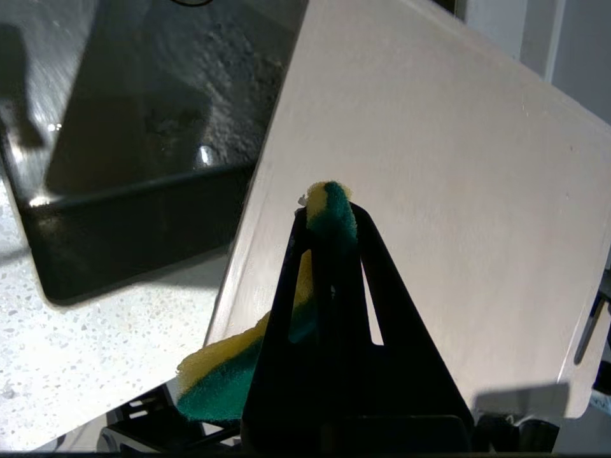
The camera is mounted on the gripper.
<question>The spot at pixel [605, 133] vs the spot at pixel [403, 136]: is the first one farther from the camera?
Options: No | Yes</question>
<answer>Yes</answer>
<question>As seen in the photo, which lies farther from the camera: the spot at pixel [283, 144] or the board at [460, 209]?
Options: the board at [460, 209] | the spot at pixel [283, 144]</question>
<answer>the board at [460, 209]</answer>
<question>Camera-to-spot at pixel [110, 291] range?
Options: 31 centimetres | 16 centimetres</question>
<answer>31 centimetres</answer>
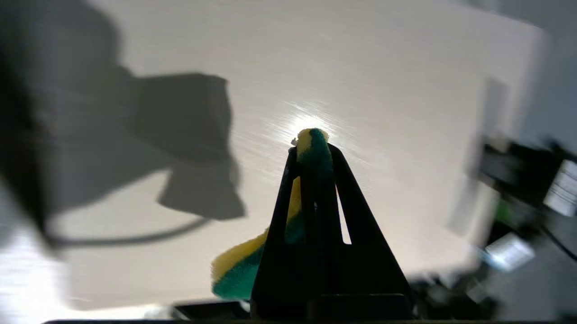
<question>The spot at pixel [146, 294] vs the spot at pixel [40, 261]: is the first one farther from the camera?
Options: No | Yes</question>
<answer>Yes</answer>
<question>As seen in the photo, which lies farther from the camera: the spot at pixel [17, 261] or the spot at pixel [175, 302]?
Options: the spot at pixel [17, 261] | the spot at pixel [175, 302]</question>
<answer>the spot at pixel [175, 302]</answer>
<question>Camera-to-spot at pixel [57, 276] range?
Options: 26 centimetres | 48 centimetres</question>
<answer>26 centimetres</answer>
